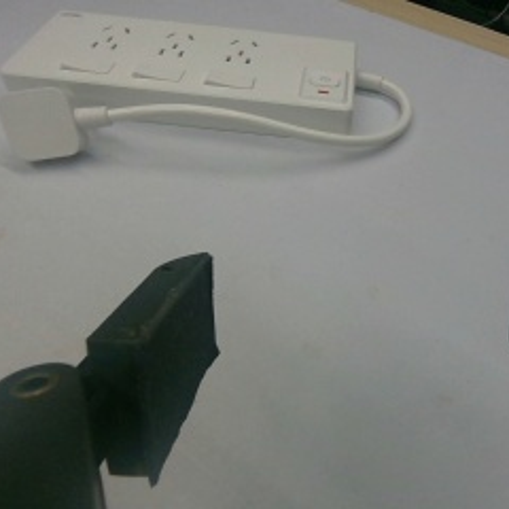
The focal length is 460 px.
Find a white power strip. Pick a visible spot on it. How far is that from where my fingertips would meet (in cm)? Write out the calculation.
Where the fingertips would meet: at (358, 281), depth ≈ 11.2 cm
White power strip: at (181, 73), depth ≈ 28.5 cm
Forward = object depth - fingertip depth = 28.5 - 11.2 = 17.3 cm
Right of the fingertips ≈ -9.6 cm
Down from the fingertips ≈ -11.9 cm
Total distance = sqrt(forward^2 + right^2 + down^2) = sqrt(17.3^2 + (-9.6)^2 + (-11.9)^2) = 23.1 cm
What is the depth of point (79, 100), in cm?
28.5
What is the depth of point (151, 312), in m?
0.075
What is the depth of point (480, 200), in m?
0.268
